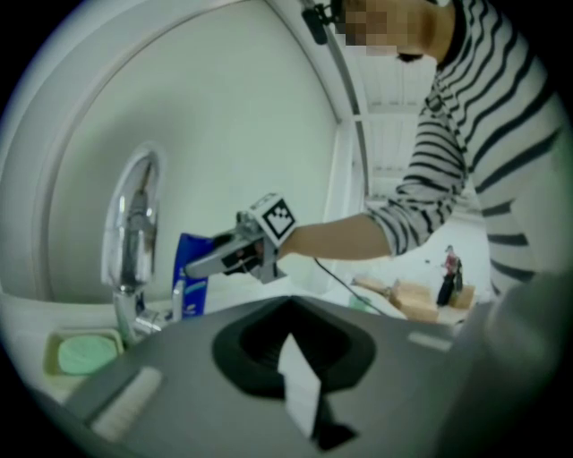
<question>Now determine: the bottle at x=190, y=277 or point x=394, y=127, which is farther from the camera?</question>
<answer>point x=394, y=127</answer>
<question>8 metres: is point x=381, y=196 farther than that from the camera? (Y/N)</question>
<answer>N.</answer>
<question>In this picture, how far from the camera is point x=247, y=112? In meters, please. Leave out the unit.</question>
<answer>0.434</answer>
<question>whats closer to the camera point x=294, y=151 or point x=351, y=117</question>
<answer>point x=294, y=151</answer>
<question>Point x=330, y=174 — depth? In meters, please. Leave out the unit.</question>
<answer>1.343</answer>
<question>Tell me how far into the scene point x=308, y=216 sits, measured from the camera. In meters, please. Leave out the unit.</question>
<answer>1.012</answer>
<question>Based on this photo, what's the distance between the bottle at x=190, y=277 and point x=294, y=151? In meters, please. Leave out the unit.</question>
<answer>0.809</answer>
